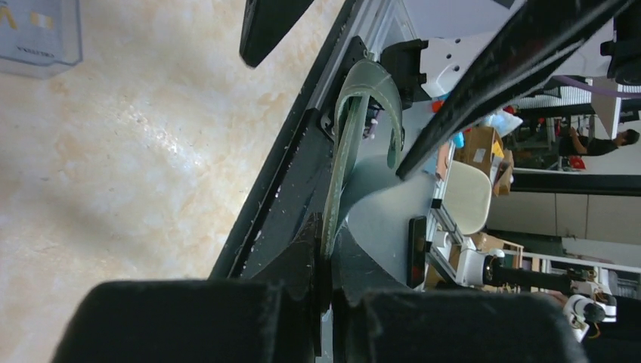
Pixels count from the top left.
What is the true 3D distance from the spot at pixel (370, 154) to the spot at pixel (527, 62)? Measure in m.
Roughly 0.531 m in a straight line.
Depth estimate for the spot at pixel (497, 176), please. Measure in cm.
341.3 cm or so.
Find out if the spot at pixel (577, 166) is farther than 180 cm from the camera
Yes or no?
yes
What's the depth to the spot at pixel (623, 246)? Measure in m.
About 3.640 m.
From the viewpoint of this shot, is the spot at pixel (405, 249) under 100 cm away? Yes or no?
yes
